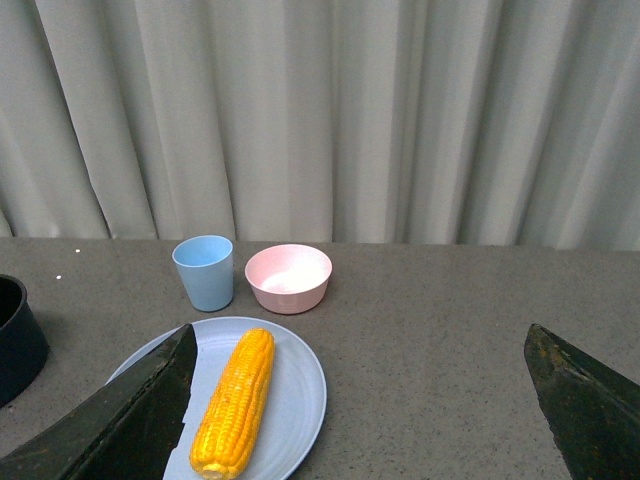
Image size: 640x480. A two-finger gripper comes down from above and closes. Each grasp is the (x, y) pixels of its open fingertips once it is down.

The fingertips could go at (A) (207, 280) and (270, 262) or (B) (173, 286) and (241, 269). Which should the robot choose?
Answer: B

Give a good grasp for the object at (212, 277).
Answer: [[172, 287], [241, 274]]

